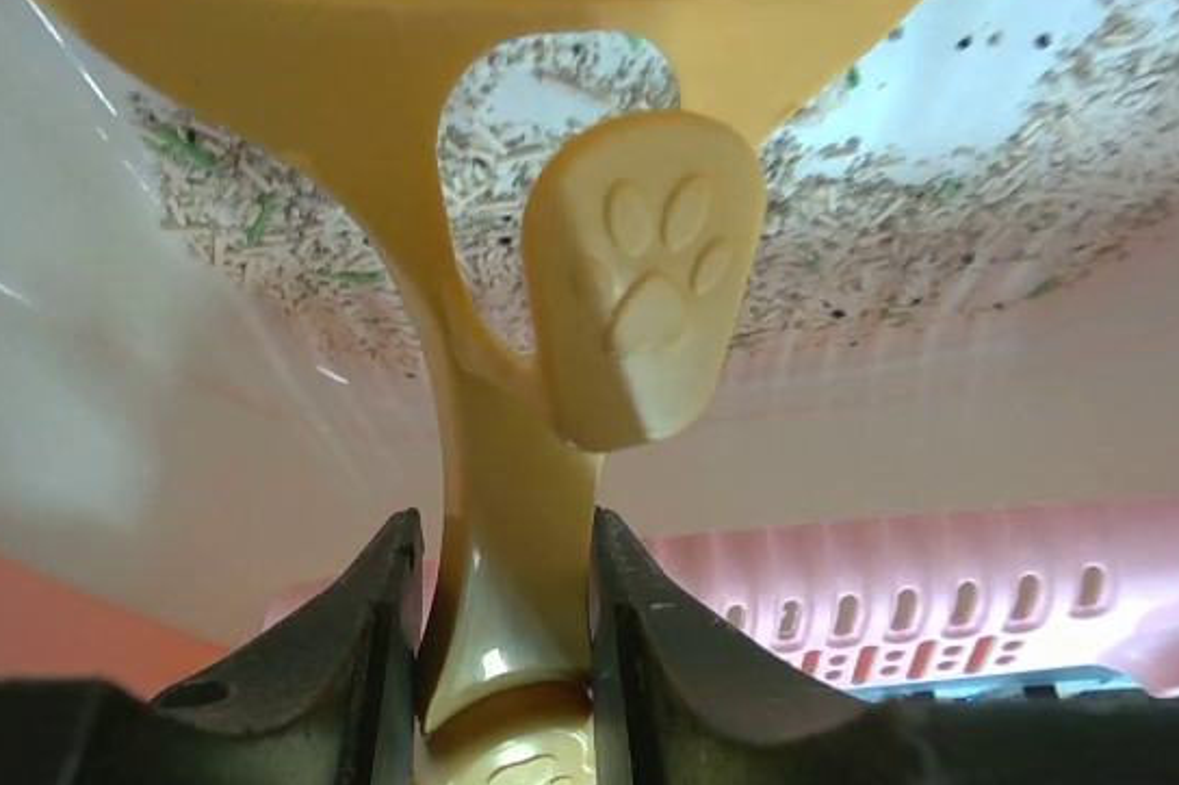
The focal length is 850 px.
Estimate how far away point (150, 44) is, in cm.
7.5
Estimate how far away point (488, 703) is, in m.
0.12
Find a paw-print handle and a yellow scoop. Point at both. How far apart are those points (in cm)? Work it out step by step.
Paw-print handle: pixel (644, 213), depth ≈ 8.1 cm
Yellow scoop: pixel (321, 24), depth ≈ 7.7 cm
Difference across the image ≈ 3.4 cm
Depth difference = 8.1 - 7.7 = 0.4 cm
Straight-line distance = sqrt(difference across the image^2 + depth difference^2) = sqrt(3.4^2 + 0.4^2) = 3.4 cm
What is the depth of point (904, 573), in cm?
17.6
